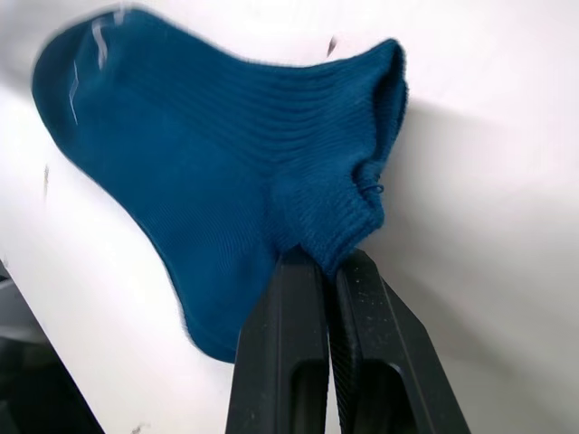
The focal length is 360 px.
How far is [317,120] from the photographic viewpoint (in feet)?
0.36

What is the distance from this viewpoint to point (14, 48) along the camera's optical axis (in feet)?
0.76

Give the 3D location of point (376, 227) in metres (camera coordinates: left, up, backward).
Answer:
(-0.018, -0.002, -0.073)

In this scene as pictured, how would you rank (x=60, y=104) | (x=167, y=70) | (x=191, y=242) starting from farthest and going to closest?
(x=60, y=104), (x=167, y=70), (x=191, y=242)

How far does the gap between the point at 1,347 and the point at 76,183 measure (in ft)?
0.72

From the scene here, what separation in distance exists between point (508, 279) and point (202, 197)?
0.10m

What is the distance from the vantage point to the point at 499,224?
0.321 ft

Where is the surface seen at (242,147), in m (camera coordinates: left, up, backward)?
(0.017, 0.024, -0.126)

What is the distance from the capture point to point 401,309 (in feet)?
0.22

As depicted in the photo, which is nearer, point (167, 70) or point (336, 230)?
point (336, 230)

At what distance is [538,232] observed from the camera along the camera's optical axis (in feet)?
0.31

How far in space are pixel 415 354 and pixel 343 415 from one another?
0.062 ft

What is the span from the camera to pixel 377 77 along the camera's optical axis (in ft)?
0.31

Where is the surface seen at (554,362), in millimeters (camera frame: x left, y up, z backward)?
(-65, -36, -86)

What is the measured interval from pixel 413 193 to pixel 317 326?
0.198 feet

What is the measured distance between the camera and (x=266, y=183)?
0.12 metres

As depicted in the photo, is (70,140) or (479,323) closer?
(479,323)

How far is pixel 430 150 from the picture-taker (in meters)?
0.11

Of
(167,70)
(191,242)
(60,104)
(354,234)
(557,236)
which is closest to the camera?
(354,234)

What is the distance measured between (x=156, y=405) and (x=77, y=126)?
136mm

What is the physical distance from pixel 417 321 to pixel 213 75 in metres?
0.12

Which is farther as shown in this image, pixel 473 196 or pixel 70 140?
pixel 70 140

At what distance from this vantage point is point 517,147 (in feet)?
0.34
